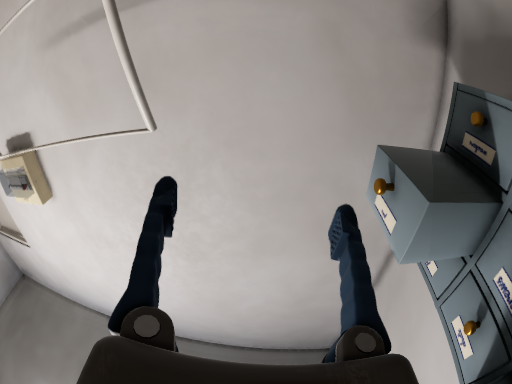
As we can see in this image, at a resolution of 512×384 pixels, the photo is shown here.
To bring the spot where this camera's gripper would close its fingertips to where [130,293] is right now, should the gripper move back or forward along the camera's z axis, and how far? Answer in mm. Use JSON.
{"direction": "back", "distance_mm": 106}

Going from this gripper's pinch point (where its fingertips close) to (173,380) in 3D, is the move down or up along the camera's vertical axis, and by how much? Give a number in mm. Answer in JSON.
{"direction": "down", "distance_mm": 32}

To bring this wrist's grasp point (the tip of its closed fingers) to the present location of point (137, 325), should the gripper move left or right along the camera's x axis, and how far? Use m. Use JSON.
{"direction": "left", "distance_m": 0.038}

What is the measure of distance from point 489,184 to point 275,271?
2.356ft

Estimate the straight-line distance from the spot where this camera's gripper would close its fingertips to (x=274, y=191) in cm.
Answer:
42.7

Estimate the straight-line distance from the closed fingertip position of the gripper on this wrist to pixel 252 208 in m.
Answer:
0.46

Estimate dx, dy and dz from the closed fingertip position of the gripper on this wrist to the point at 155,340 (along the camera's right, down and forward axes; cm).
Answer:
(-3.1, 3.3, -12.2)

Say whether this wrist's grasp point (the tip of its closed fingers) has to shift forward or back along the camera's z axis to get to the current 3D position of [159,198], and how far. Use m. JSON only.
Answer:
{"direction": "back", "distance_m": 0.038}

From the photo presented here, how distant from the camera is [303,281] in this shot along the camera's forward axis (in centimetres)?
80.5

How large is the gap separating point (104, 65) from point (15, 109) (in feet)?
1.95

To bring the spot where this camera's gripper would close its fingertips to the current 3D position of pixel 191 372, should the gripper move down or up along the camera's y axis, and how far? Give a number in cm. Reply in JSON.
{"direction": "down", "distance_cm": 3.1}

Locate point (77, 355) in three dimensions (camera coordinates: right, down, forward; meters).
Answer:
(-1.393, 1.276, 1.028)

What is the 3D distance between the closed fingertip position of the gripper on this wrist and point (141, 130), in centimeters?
21.7

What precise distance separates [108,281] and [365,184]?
1.34m

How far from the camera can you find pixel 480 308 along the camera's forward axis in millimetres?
142

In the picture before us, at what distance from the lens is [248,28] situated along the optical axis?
1.273 ft

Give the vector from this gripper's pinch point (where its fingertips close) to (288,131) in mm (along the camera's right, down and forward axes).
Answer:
(75, -153, 332)

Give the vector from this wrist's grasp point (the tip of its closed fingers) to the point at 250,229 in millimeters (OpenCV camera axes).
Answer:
(-17, 102, 505)

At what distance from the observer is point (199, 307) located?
3.313ft

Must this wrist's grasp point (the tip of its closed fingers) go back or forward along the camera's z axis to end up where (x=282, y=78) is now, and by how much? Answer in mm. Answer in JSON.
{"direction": "forward", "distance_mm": 267}
